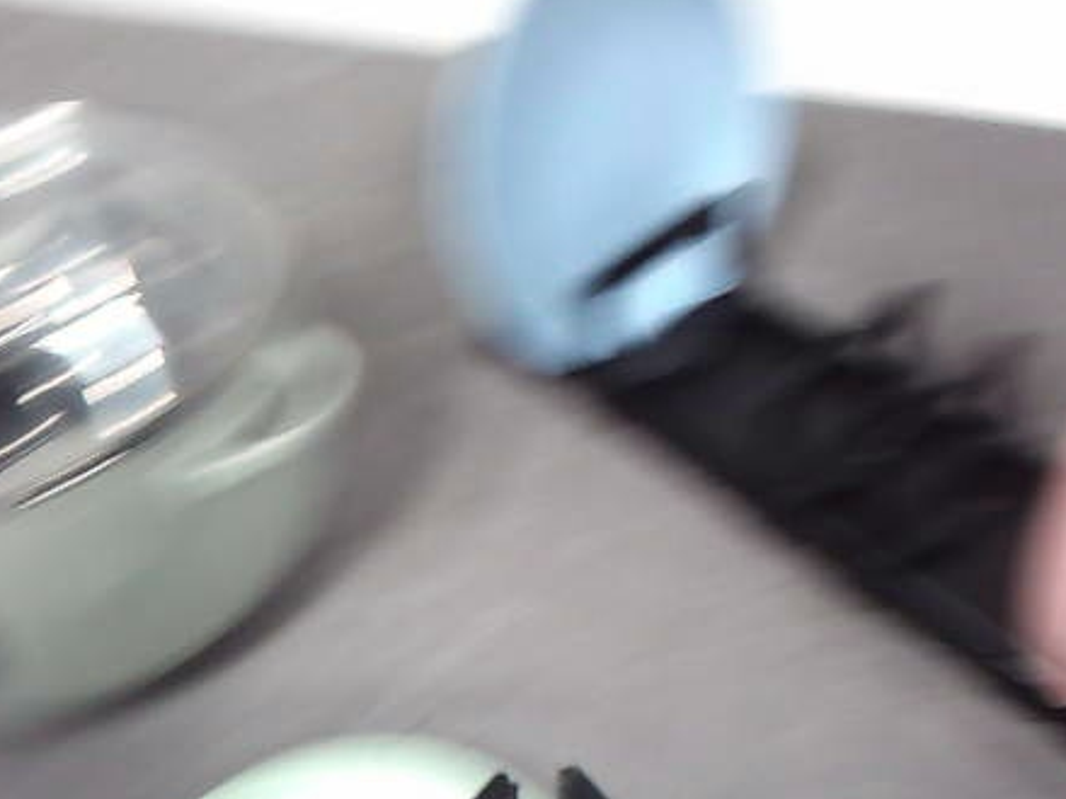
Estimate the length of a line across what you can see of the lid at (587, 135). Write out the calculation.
Actual size: about 16.6 cm
Endpoints: (521, 15), (683, 311)
Size in pixels = sqrt((683 - 521)^2 + (311 - 15)^2) = 337 px
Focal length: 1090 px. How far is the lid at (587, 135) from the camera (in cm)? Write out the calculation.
Depth = focal length * actual size / size in pixels = 1090 * 16.6 / 337 = 53.7 cm
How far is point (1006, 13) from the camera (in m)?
0.665
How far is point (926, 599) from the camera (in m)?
0.473
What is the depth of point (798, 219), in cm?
65.9
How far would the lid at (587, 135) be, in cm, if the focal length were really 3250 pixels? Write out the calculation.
Depth = focal length * actual size / size in pixels = 3250 * 16.6 / 337 = 160.1 cm
